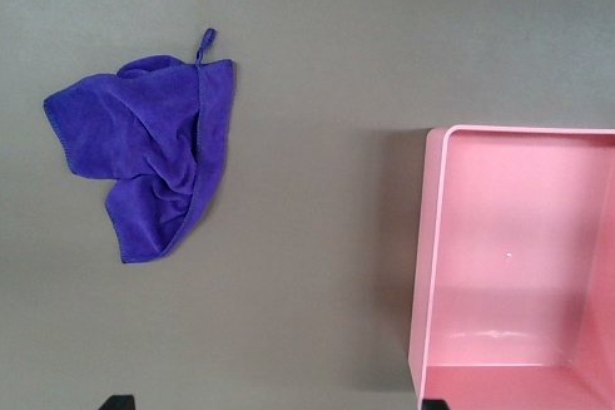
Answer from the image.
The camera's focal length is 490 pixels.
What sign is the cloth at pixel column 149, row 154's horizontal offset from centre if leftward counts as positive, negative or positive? positive
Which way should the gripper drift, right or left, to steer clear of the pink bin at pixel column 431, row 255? left
